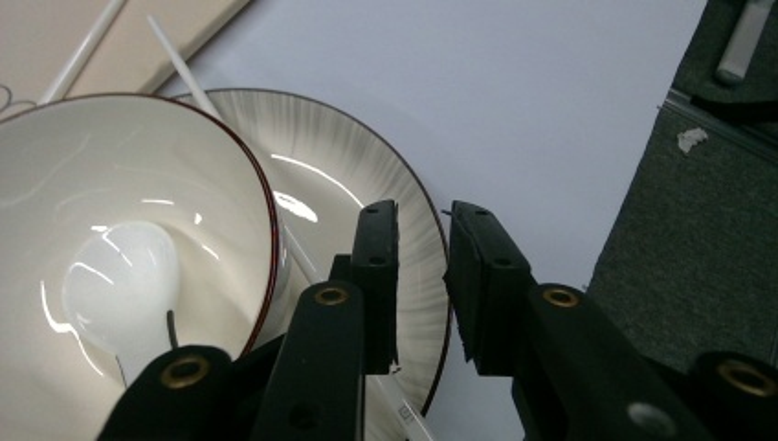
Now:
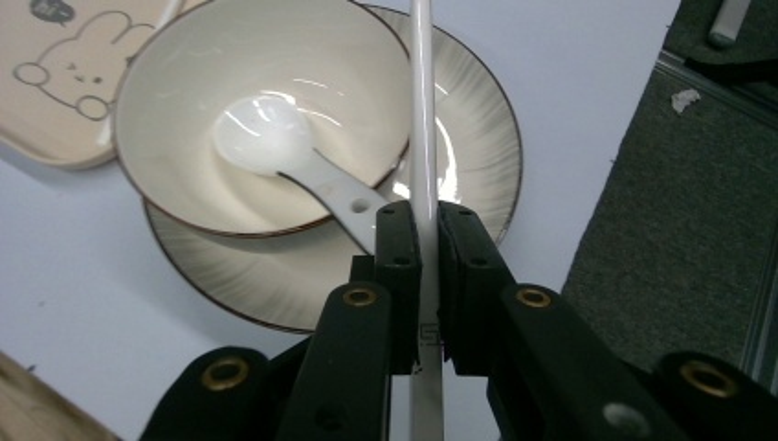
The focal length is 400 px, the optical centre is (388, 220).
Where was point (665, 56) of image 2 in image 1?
[671, 93]
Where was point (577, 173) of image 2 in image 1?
hidden
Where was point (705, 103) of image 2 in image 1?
[713, 143]
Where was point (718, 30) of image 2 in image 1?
[725, 67]
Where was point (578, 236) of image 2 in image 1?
hidden
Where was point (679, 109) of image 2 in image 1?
[686, 149]
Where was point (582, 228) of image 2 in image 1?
hidden
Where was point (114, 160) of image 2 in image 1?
out of view
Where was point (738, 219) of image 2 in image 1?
[750, 269]
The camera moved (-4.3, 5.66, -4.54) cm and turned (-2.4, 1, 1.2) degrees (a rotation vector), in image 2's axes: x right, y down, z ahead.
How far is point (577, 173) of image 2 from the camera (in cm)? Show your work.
Same point in image 1: hidden, so can't triangulate
Depth by eye ≈ 23.0 cm
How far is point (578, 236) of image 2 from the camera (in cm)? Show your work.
Same point in image 1: hidden, so can't triangulate
Depth by eye ≈ 21.6 cm
